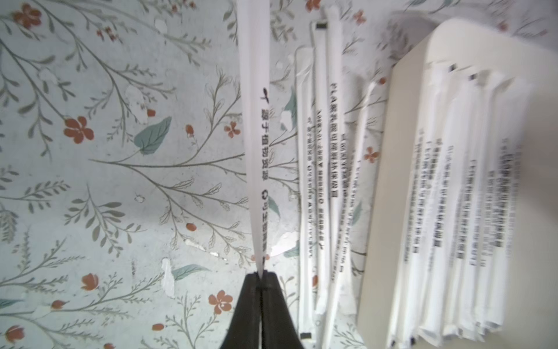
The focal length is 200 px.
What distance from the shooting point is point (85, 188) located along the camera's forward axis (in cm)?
13.8

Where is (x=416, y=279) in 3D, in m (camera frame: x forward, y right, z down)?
(0.168, 0.131, 0.086)

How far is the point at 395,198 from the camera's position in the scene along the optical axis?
0.516ft

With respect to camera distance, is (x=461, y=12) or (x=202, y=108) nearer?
(x=202, y=108)

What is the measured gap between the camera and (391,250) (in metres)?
0.155

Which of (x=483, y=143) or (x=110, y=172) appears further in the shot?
(x=483, y=143)

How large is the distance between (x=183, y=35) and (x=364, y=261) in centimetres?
23.2

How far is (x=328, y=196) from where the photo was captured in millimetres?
167

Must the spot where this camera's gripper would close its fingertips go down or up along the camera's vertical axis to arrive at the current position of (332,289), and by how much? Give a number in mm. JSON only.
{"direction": "down", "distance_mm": 44}

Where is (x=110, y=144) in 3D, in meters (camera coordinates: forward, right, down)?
(0.139, -0.111, -0.019)

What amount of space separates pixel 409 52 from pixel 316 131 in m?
0.095

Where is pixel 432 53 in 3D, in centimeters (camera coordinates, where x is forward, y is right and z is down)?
(15.6, 13.5, -8.9)

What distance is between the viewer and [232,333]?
0.060 m

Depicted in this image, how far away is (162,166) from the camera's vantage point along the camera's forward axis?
14.6cm

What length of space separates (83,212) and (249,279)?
0.443 feet

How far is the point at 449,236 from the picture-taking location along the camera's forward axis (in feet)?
0.579

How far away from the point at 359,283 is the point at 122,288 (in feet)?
0.642

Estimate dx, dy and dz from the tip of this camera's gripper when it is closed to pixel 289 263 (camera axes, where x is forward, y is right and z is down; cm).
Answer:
(6.8, 2.0, 2.1)

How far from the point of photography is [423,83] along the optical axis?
142 millimetres

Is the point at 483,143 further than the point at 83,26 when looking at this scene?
Yes

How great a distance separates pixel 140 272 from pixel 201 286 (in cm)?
4.6

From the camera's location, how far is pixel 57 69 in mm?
132

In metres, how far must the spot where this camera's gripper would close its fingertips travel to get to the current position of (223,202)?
0.073

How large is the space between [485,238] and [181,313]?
28.3 cm

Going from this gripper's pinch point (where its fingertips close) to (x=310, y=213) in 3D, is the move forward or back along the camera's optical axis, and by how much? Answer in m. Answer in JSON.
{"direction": "forward", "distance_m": 0.066}
